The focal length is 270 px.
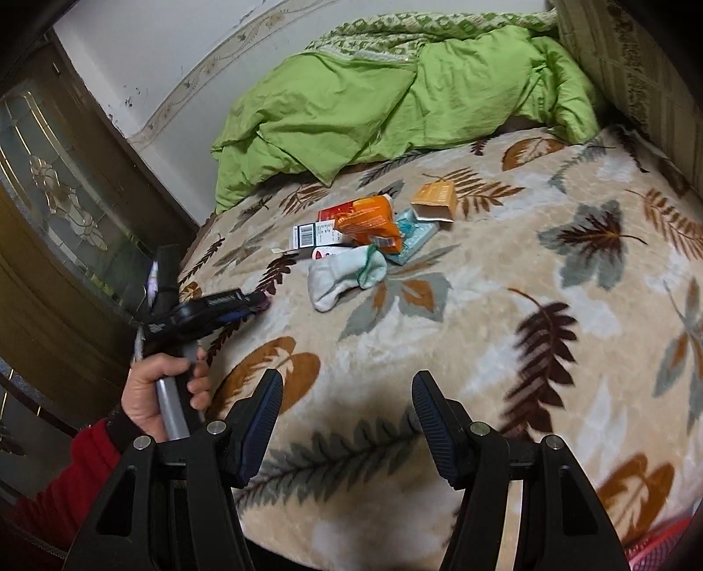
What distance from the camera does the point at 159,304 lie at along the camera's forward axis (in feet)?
0.737

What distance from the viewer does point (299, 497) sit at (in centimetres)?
18.7

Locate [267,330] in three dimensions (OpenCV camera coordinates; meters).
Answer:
(-0.104, 0.036, 0.343)

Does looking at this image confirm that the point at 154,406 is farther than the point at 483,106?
No

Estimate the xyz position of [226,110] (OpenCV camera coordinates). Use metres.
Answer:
(-0.449, -0.715, 0.740)

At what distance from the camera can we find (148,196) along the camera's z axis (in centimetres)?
87.0

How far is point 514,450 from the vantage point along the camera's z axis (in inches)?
2.56

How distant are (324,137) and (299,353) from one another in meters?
0.449

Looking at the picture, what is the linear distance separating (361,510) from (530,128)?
714 millimetres

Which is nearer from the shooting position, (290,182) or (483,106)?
(483,106)

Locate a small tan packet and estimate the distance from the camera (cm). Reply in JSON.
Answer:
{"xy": [435, 200], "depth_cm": 28.8}

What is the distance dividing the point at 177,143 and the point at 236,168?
22.07 inches

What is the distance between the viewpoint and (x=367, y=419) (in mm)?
212

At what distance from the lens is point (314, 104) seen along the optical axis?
455 millimetres

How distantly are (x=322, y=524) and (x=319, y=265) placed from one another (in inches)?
10.56

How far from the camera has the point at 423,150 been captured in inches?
19.01

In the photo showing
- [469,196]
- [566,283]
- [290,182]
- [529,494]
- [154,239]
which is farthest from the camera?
[154,239]

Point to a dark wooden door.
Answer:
(53, 211)

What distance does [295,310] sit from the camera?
0.345 meters
